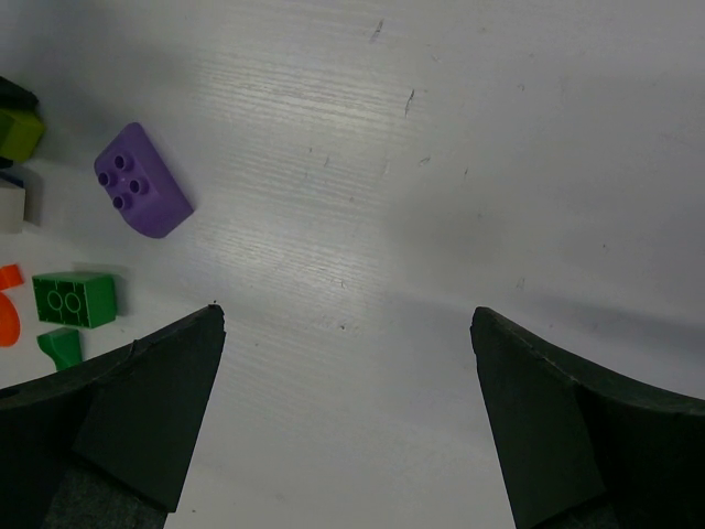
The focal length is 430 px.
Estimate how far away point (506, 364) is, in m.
0.11
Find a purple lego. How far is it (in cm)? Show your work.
Position in the image: (143, 190)
Endpoints: (112, 142), (168, 233)
Span in pixels = √((168 - 112)² + (233 - 142)²) = 107 px
Physical span ≈ 5.9 cm
Depth = focal length · physical span / span in pixels = 430 · 5.9 / 107 = 23.7 cm
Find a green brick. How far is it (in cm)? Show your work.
Position in the image: (72, 298)
Endpoints: (36, 300), (115, 300)
Span in pixels = 115 - 36 = 79 px
Physical span ≈ 5.2 cm
Depth = focal length · physical span / span in pixels = 430 · 5.2 / 79 = 28.3 cm
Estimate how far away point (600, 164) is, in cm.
18.5
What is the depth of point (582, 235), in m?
0.19
